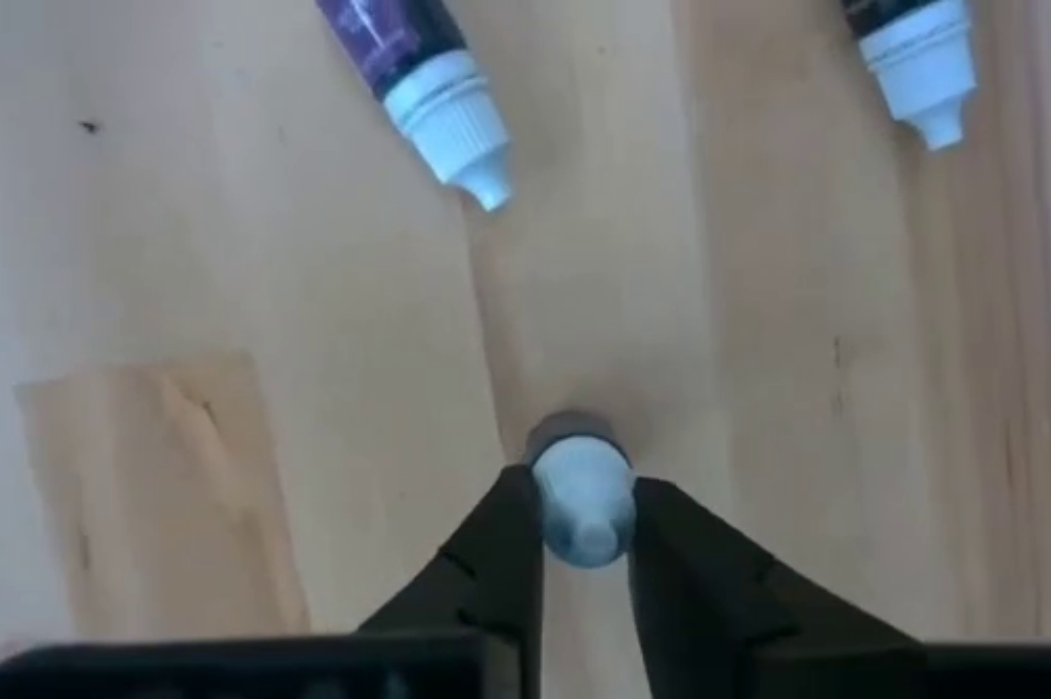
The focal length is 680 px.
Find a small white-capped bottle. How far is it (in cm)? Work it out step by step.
Pixel: (403, 38)
Edges: (390, 115), (474, 60)
Apparent size = √((474 − 390)² + (115 − 60)²) = 100 px
True size ≈ 1.7 cm
Depth = focal length × true size / apparent size = 680 × 1.7 / 100 = 11.6 cm
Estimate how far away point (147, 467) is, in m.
0.127
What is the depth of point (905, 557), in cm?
14.7
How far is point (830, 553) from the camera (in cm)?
14.5
